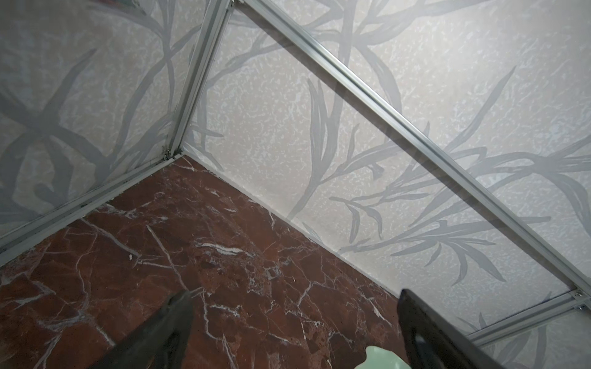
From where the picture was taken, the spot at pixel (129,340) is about 66mm away.
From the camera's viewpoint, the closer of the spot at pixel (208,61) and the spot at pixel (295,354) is the spot at pixel (295,354).
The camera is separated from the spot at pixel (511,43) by 405mm.
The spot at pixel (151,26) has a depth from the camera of 337mm.
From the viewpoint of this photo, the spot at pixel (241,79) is 506mm away.
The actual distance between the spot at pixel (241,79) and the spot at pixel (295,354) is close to 559mm.
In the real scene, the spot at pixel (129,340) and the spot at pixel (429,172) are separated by 633mm, point to point.
